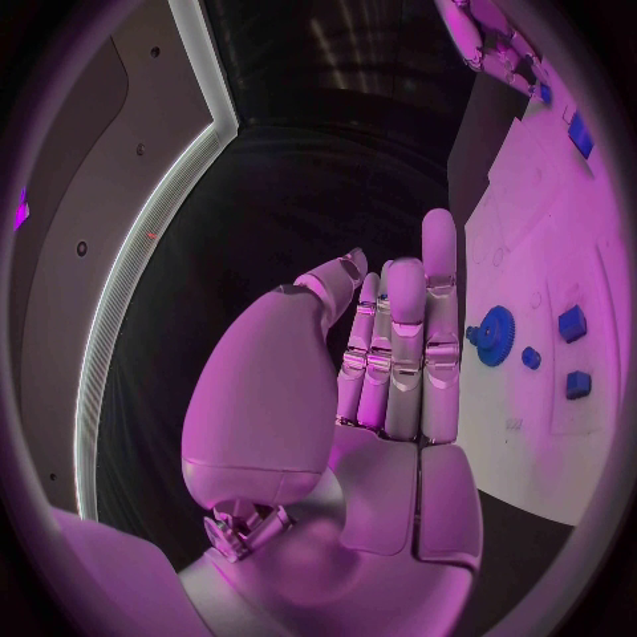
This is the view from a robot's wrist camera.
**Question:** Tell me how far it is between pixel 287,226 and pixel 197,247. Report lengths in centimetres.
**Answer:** The distance is about 50 centimetres.

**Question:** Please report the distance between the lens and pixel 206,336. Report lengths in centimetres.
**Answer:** 65 centimetres or so.

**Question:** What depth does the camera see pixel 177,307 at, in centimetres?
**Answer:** Looks like 71 centimetres.

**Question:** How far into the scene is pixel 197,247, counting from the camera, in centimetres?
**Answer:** Its depth is about 79 centimetres.

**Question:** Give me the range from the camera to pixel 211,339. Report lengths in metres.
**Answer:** Maybe 0.65 metres.

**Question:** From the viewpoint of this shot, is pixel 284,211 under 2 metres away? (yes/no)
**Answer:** Yes.

